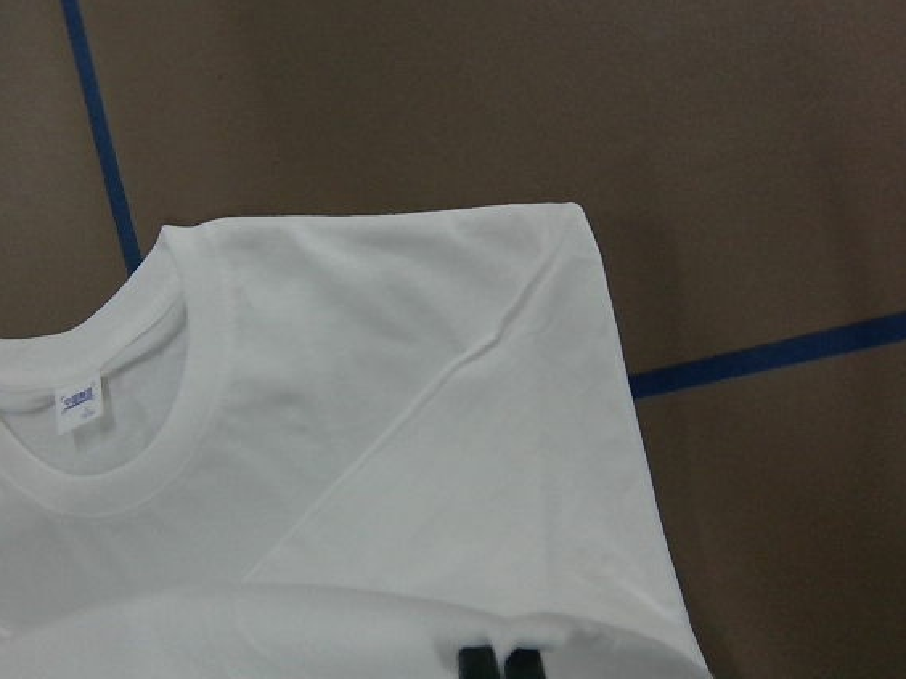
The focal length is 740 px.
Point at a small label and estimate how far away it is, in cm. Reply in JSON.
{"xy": [77, 402], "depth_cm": 38.3}
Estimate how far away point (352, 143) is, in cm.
33.7
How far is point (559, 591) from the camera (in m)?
0.307
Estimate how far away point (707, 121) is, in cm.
29.0
